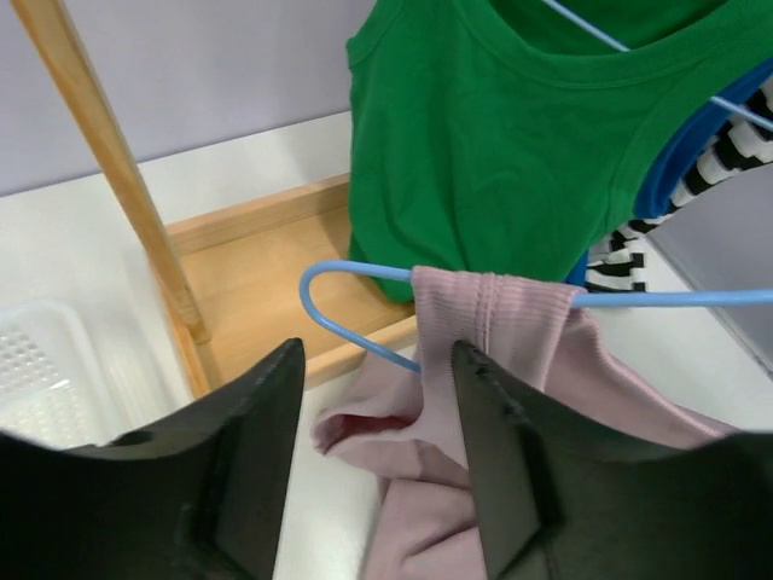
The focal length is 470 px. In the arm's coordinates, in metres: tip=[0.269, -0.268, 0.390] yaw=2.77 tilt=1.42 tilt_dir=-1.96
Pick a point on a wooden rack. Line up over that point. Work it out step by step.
Wooden rack: at (106, 151)
Going straight down, the gripper lands at: (331, 510)
Error right in the image ≈ -0.149 m
Error up in the image ≈ 0.144 m
Image right, in the arm's axes = (cos(yaw), sin(yaw)) = (cos(2.77), sin(2.77)) = (-0.932, 0.363)
Image up, in the arm's axes = (-sin(yaw), cos(yaw)) = (-0.363, -0.932)
Move = error right × image right + error up × image up = -0.149 × (-0.932, 0.363) + 0.144 × (-0.363, -0.932) = (0.087, -0.188) m
New position = tip + move = (0.269, -0.268) + (0.087, -0.188) = (0.356, -0.456) m
Distance to move = √(0.087² + (-0.188)²) = 0.207 m
Lined up to begin with (within 0.02 m)? 0.207 ≥ 0.02, so no
